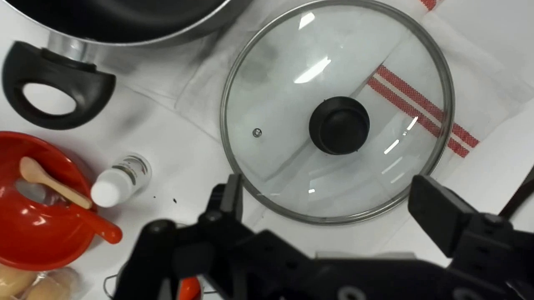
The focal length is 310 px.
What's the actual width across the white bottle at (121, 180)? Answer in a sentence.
My estimate is 3.7 cm.
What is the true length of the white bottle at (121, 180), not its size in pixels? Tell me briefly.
Probably 7.0 cm.
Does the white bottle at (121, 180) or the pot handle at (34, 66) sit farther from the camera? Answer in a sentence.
The white bottle is more distant.
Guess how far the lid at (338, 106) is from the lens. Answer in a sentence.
That's 28.3 cm.
